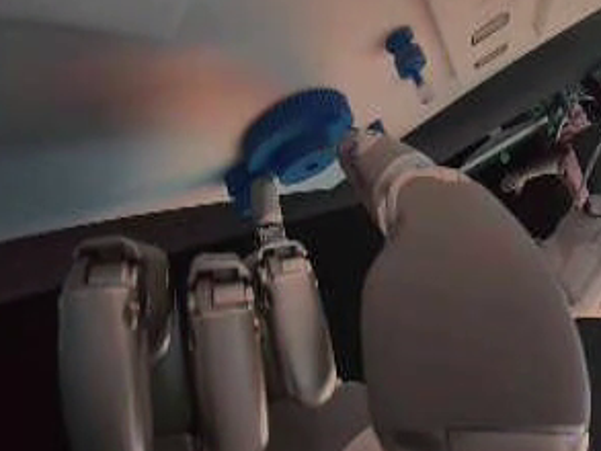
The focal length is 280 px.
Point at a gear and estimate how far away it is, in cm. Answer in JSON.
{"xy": [292, 132], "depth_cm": 12.5}
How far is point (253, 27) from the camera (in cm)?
7.5
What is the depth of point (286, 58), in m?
0.096
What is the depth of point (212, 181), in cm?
15.3
